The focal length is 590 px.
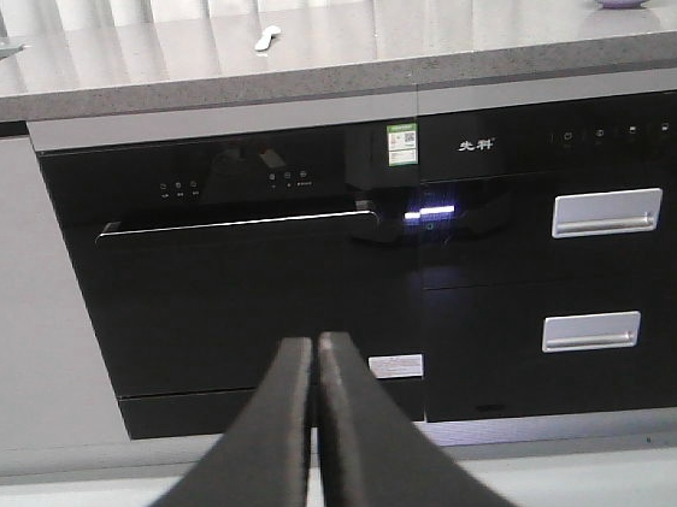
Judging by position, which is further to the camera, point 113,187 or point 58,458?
point 58,458

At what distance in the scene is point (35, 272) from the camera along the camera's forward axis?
0.991 meters

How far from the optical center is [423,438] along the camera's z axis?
0.268 feet

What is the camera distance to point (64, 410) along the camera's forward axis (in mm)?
1148

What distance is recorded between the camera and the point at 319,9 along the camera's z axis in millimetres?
1334

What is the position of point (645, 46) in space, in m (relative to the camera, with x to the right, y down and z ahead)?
(0.415, -0.282, 0.827)

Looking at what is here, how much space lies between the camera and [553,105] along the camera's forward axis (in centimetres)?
88.3

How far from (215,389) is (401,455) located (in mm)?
1111

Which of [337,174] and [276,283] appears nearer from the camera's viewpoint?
[337,174]

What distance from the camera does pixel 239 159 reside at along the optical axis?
0.910 metres

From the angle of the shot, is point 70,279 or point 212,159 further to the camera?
point 70,279

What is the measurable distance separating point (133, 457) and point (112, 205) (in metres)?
0.576

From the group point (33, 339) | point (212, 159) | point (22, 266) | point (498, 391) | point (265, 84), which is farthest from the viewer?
point (498, 391)

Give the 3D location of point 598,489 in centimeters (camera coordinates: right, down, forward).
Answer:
(48.3, 44.0, 117.6)

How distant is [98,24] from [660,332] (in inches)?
54.55

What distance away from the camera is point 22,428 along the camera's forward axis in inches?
45.96

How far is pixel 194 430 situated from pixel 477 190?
2.342 ft

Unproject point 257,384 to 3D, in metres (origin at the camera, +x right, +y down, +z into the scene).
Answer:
(-0.154, 0.247, 1.134)

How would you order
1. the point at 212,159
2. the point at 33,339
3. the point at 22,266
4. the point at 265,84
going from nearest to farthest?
the point at 265,84 → the point at 212,159 → the point at 22,266 → the point at 33,339

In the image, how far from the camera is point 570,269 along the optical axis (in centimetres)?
102.6

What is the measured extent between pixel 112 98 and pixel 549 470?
3.452 feet

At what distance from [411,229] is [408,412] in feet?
1.324

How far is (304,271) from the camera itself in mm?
1011
